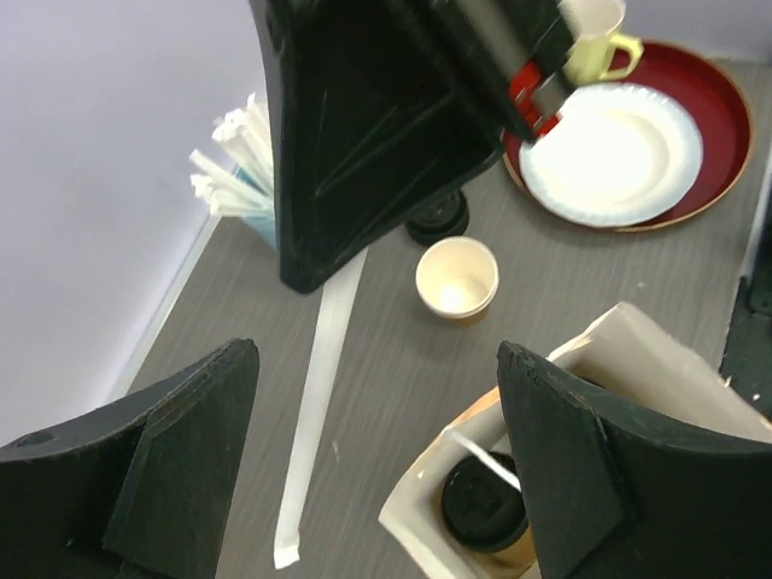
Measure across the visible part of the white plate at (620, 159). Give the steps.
Real size ≈ 20.8 cm
Edge pixels: (560, 215), (673, 99)
Size in pixels = sqrt((673 - 560)^2 + (215 - 99)^2) = 162 px
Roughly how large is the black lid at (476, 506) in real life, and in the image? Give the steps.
Real size ≈ 7.7 cm
Edge pixels: (445, 481), (517, 539)
Size in pixels = sqrt((517 - 445)^2 + (539 - 481)^2) = 92 px
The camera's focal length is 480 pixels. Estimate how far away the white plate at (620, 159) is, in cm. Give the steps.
Depth = focal length * real size / size in pixels = 480 * 20.8 / 162 = 61.6 cm
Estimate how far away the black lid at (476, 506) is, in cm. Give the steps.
Depth = focal length * real size / size in pixels = 480 * 7.7 / 92 = 40.2 cm
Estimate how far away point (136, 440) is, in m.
0.076
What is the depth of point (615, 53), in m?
0.630
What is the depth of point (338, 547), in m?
0.542
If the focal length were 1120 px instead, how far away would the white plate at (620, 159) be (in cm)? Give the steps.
Depth = focal length * real size / size in pixels = 1120 * 20.8 / 162 = 143.8 cm
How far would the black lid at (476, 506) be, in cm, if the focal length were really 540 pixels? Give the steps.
Depth = focal length * real size / size in pixels = 540 * 7.7 / 92 = 45.2 cm
